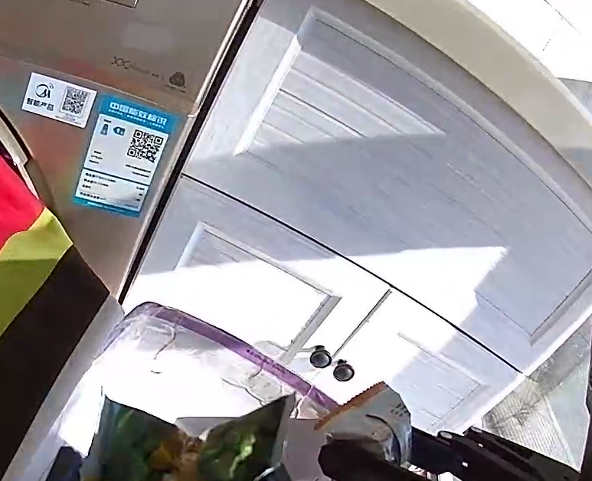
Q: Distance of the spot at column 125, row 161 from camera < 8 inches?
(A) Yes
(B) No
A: B
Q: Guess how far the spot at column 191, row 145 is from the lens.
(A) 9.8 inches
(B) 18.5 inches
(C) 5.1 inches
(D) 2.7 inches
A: B
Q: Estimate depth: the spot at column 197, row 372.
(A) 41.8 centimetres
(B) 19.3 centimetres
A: A
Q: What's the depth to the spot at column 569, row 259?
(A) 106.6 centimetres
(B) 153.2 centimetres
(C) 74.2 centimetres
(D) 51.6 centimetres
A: D
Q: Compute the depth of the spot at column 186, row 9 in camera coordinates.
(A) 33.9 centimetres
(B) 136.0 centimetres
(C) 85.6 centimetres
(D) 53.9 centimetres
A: A
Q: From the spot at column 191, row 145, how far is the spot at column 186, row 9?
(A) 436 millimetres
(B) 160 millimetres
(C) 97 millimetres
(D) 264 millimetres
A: B
